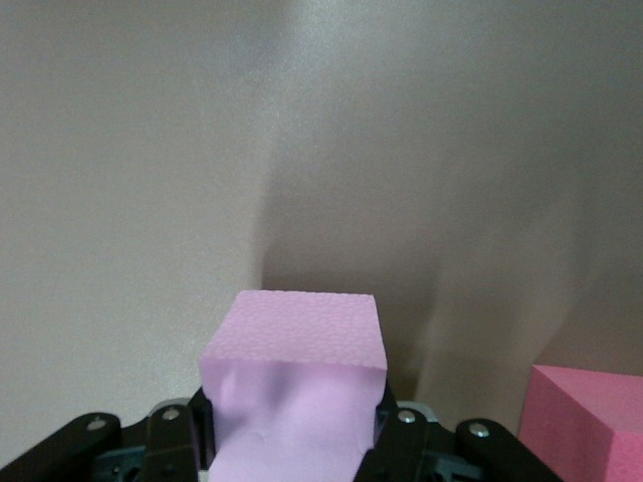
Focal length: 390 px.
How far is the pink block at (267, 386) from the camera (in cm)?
12.5
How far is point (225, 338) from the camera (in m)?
0.131
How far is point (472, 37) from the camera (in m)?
0.173
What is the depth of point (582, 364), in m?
0.192
